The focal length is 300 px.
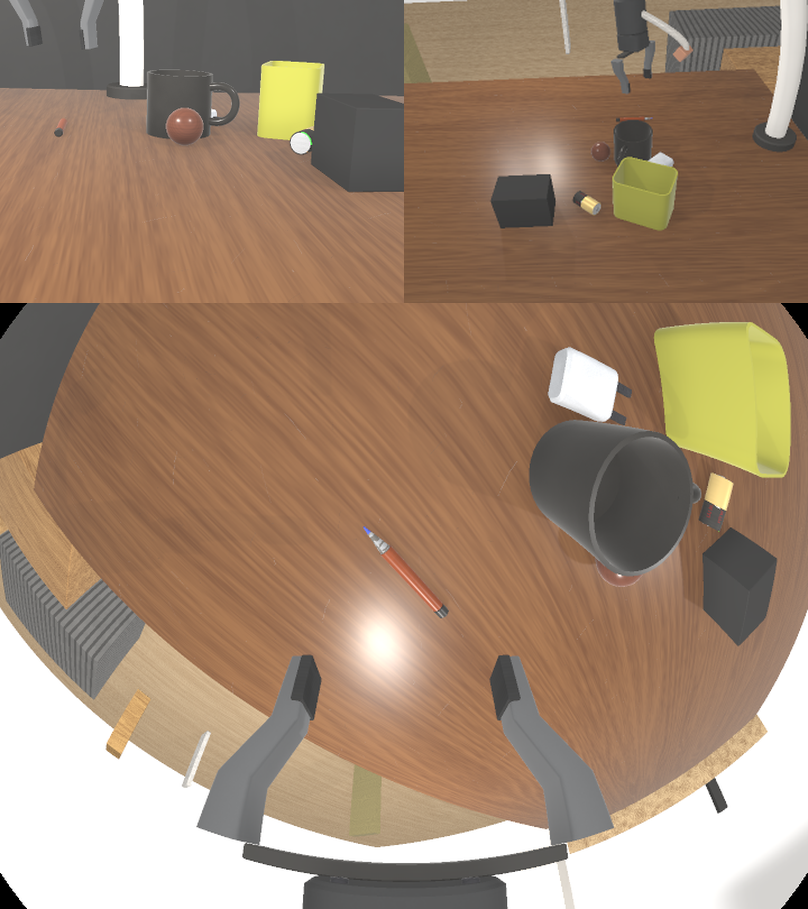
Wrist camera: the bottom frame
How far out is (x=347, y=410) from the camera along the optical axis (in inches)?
6.08

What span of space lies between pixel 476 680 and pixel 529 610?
0.09 meters

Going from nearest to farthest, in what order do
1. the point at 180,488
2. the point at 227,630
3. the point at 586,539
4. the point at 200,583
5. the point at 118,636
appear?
the point at 586,539 < the point at 180,488 < the point at 200,583 < the point at 227,630 < the point at 118,636

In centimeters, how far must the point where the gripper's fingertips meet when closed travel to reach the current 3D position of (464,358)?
18.0

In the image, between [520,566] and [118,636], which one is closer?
[520,566]

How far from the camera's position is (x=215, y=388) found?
13.5 centimetres

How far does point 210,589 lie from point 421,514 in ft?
0.61

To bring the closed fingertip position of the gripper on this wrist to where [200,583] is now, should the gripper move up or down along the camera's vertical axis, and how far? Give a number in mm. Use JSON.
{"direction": "up", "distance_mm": 47}

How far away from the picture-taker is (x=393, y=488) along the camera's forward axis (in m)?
0.18

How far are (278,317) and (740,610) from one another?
458 millimetres

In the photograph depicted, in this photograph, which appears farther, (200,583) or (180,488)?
(200,583)

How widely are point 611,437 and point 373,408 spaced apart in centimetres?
13.4

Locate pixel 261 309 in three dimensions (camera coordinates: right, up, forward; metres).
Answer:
(-0.089, 0.186, 0.107)

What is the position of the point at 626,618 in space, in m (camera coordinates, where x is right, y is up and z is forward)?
(0.229, -0.013, 0.250)

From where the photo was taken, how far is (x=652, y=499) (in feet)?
0.46

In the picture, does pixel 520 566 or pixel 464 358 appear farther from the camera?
pixel 520 566

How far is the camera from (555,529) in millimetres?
200

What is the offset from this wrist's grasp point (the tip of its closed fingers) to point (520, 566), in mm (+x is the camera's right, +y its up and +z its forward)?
(88, 59, 85)

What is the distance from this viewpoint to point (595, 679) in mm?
302

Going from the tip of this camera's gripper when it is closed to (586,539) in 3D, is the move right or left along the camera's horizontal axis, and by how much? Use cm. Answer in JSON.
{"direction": "right", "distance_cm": 9.2}

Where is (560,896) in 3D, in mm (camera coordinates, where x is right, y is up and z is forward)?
(543, -1006, 590)

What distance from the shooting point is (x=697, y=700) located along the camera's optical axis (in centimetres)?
38.2

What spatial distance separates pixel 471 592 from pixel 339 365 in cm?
18.6

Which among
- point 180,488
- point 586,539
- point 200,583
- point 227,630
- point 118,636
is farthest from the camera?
point 118,636

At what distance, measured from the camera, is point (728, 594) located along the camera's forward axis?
18.0 centimetres

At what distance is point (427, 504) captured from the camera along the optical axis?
191mm

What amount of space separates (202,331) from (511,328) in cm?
20.2
